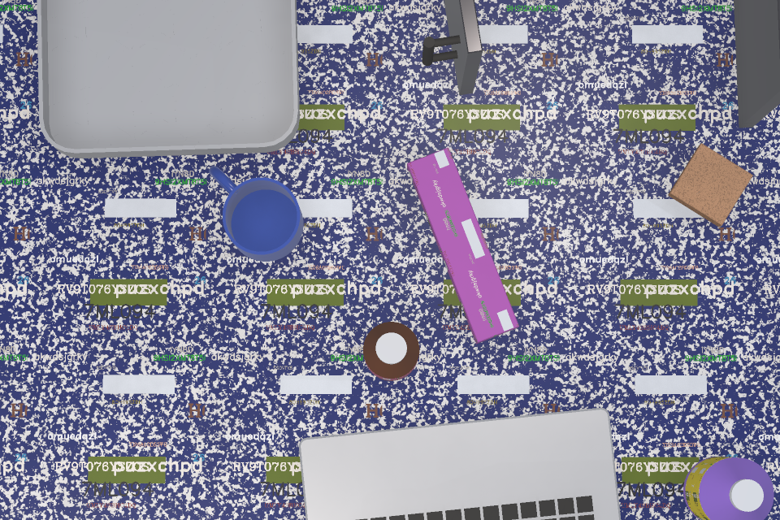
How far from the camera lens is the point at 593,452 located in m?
2.199

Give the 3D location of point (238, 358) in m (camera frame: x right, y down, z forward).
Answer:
(-0.155, 0.101, 2.219)

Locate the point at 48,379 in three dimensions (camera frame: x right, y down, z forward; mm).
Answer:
(-349, 122, 2218)

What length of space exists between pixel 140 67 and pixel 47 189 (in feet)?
0.520

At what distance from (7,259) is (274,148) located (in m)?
0.297

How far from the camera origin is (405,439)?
7.220 feet

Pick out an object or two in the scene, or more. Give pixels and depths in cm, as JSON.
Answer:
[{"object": "mug", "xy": [260, 217], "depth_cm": 222.7}, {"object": "box", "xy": [462, 245], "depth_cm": 219.0}]

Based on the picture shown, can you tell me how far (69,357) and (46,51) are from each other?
1.034 feet

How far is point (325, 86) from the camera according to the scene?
224.3 centimetres

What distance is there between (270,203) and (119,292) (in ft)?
0.590

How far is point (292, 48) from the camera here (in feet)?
7.358

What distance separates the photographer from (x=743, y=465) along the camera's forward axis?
2.069 m

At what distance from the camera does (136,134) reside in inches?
88.01

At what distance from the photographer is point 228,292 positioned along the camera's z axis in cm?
222.5

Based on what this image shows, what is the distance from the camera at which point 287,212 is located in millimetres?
2228
